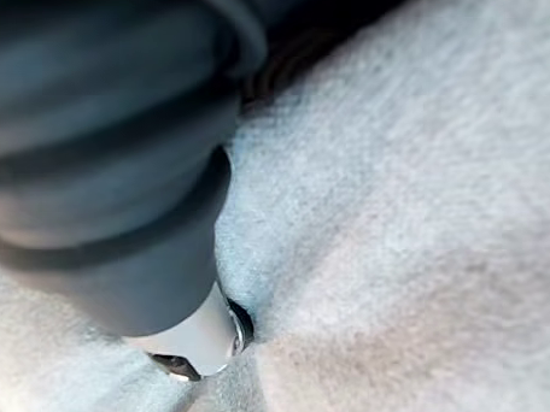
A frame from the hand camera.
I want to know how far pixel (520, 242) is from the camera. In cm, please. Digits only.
6.5
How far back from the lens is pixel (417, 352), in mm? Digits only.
88
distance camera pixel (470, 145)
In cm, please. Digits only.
8.0
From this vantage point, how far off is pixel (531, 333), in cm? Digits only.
6.0
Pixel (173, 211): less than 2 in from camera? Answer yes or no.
No.
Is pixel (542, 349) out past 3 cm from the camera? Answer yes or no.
Yes.
